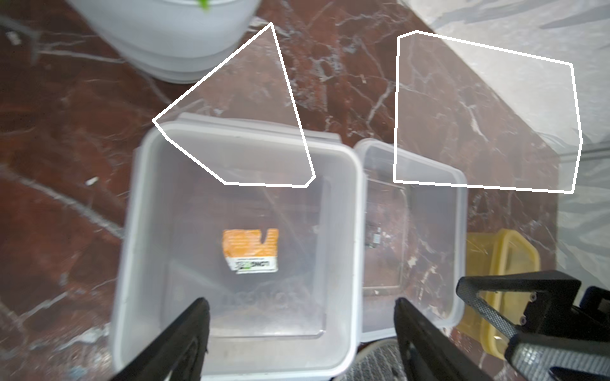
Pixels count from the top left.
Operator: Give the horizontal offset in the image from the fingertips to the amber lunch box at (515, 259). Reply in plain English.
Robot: About 13.1 inches right, I think.
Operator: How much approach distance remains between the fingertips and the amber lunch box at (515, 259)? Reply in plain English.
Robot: Around 7.5 inches to go.
